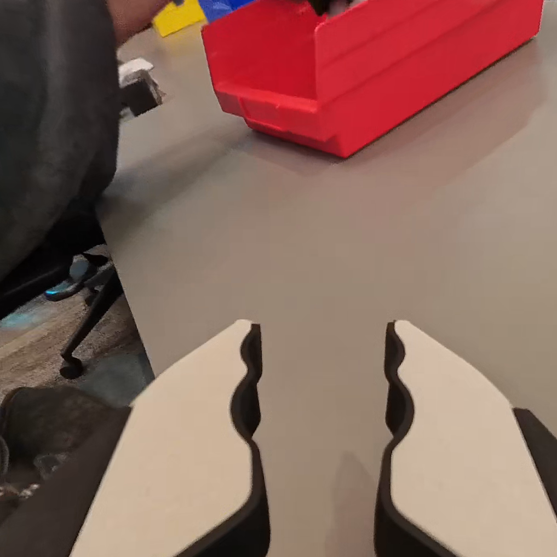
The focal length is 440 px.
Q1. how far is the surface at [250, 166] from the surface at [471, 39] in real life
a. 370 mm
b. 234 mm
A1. b

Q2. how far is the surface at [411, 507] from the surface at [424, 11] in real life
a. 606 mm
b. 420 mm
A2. b

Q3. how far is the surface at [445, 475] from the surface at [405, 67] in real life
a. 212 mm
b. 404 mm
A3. b

